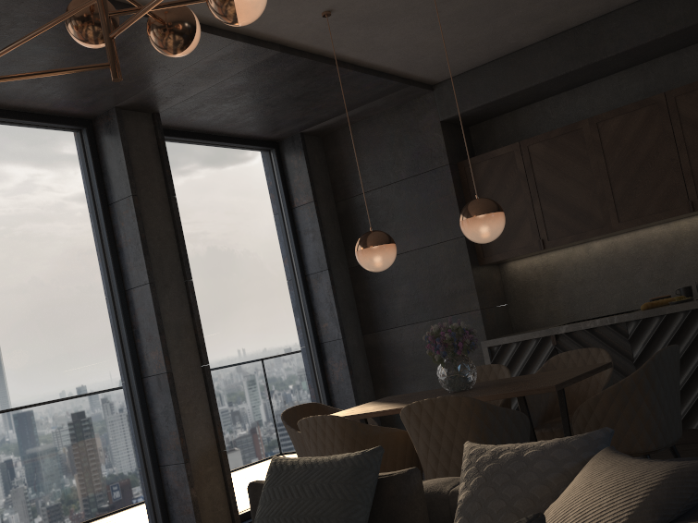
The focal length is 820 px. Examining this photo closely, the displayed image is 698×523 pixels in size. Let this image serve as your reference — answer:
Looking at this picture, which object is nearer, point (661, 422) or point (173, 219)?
point (661, 422)

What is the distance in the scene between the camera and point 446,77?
21.4ft

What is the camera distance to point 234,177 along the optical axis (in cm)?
674

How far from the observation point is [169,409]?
5352mm

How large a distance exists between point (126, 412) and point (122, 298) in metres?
0.76

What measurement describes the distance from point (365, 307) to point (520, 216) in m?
1.60

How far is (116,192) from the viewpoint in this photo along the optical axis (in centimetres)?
557

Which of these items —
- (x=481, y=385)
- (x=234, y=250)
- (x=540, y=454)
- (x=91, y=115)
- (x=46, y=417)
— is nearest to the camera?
(x=540, y=454)

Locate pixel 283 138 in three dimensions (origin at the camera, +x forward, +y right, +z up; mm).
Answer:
(7145, -565, 1063)

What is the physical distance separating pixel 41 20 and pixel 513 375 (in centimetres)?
405

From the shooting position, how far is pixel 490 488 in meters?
2.42

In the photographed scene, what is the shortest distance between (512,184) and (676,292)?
1.48 m

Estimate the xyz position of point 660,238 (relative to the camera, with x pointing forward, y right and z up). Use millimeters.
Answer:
(6089, 2344, 170)

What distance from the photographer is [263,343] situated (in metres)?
6.56

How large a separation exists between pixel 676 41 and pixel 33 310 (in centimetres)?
466

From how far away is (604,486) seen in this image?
6.62 feet

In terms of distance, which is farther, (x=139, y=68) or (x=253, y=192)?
(x=253, y=192)

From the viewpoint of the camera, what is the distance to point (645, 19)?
5.64m

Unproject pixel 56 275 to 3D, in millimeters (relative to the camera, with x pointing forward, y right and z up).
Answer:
(5233, -1849, -94)

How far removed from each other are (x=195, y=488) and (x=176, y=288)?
135 cm

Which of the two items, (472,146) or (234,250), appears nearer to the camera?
(234,250)

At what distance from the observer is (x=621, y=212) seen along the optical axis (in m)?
5.92

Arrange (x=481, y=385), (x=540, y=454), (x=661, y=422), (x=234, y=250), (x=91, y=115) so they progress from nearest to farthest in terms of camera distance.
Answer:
(x=540, y=454), (x=661, y=422), (x=481, y=385), (x=91, y=115), (x=234, y=250)
